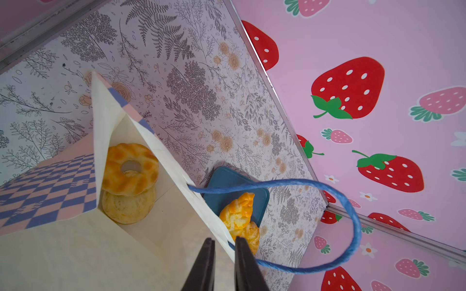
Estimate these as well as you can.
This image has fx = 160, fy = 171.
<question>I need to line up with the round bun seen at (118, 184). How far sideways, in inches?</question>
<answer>Left: 7 inches.</answer>
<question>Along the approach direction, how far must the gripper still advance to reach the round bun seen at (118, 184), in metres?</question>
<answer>Around 0.16 metres.</answer>
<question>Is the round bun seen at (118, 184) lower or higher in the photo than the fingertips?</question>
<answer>Higher.</answer>
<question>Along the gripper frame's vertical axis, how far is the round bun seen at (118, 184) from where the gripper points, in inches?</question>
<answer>Down: 3 inches.</answer>
